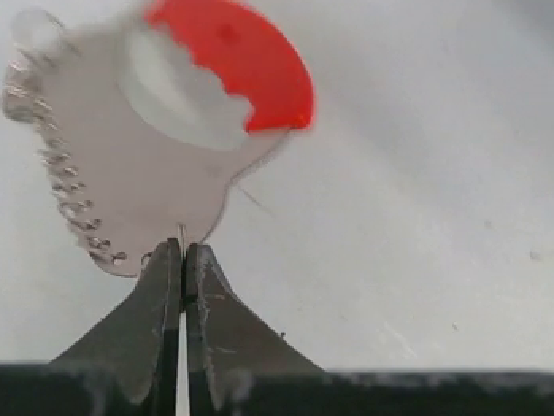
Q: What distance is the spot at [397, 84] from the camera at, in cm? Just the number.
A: 24.7
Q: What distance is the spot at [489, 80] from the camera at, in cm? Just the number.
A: 24.4
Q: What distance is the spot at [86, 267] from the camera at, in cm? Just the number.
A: 26.2
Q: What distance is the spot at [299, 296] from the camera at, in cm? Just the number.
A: 25.3
